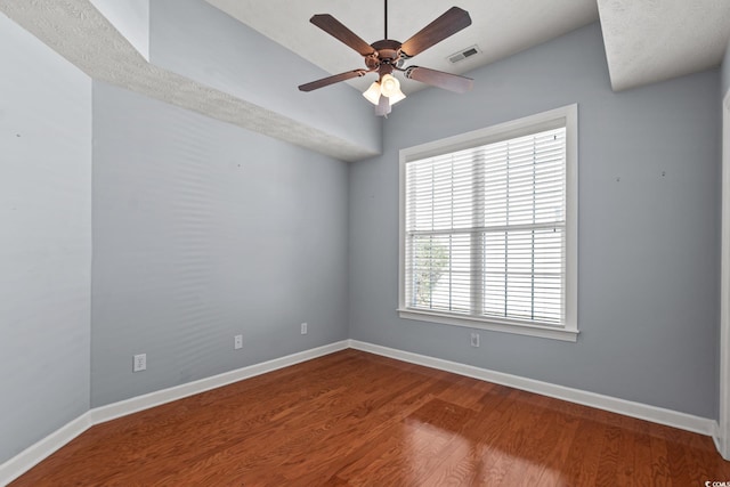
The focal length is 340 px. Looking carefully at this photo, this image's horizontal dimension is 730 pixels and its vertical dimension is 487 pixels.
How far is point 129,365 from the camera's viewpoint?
2666 mm

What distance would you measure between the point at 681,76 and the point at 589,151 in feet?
2.35

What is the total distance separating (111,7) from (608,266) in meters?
3.78

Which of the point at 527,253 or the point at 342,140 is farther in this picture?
the point at 342,140

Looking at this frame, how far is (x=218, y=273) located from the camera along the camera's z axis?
3.26 meters

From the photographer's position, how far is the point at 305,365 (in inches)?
152

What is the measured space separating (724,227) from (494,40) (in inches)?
87.6

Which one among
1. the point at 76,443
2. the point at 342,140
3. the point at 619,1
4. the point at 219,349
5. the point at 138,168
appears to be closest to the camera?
the point at 619,1

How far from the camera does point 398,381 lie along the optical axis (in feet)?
11.1

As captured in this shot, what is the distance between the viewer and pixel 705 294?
2.39 m

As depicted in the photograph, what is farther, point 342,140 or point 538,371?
point 342,140

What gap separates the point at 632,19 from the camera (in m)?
1.91

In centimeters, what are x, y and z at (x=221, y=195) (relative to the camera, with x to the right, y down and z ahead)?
(-137, -46, 329)

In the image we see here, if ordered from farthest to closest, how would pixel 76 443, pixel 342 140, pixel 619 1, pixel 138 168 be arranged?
pixel 342 140, pixel 138 168, pixel 76 443, pixel 619 1

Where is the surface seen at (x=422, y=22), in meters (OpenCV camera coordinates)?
(0.48, -1.83, 2.85)

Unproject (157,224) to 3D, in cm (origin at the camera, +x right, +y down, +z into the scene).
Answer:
(-170, -16, 282)

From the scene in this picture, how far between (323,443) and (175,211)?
2185 millimetres

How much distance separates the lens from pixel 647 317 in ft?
8.48

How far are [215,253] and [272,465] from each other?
1.91 metres

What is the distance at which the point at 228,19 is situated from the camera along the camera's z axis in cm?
282

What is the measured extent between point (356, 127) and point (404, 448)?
3.23 metres

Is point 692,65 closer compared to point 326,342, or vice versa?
point 692,65

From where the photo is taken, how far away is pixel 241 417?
8.58ft
